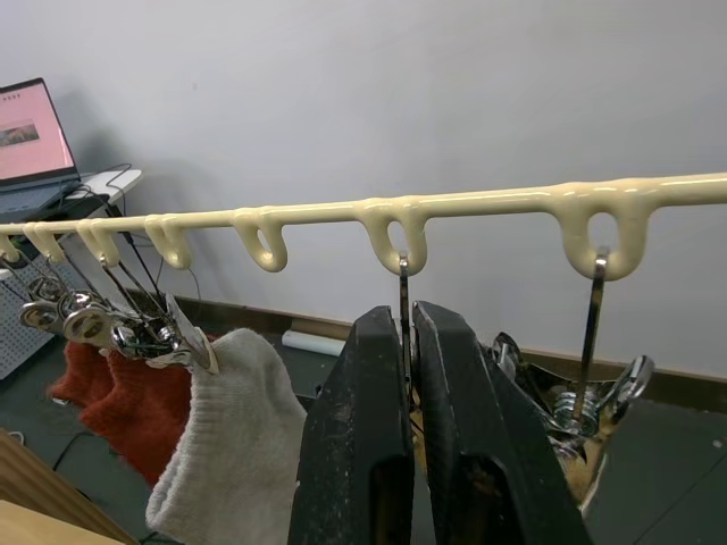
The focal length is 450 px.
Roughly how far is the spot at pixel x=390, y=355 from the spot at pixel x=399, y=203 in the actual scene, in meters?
Approximately 0.046 m.
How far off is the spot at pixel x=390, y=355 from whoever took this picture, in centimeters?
Around 7.5 cm.
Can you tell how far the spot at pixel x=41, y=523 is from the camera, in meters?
I'd estimate 0.343 m.
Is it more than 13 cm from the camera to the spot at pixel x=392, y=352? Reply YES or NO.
NO
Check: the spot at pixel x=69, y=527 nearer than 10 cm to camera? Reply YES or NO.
NO
